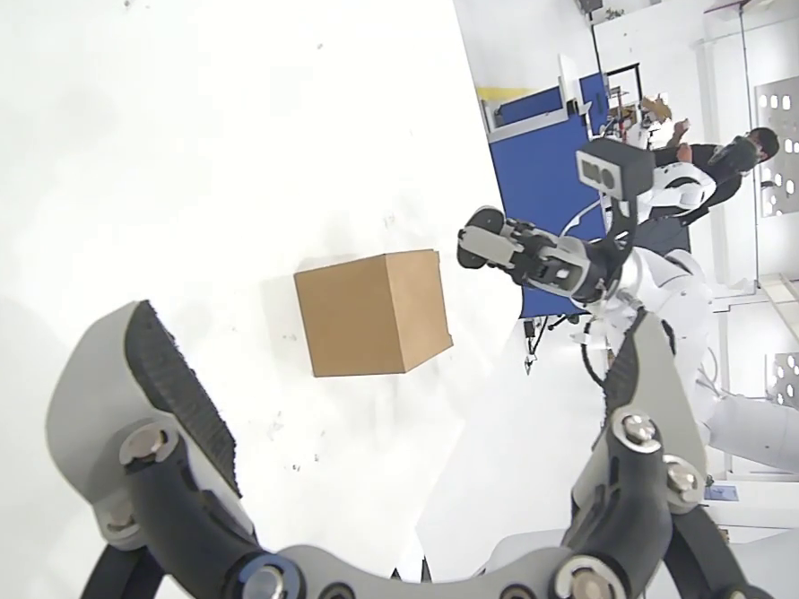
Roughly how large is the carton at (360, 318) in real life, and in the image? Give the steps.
Physical size: about 10.9 cm
Edge pixels: (303, 327), (445, 305)
Size in the image = sqrt((445 - 303)^2 + (327 - 305)^2) = 144 px
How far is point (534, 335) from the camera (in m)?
3.600
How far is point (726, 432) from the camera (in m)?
0.590
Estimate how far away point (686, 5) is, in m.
5.922
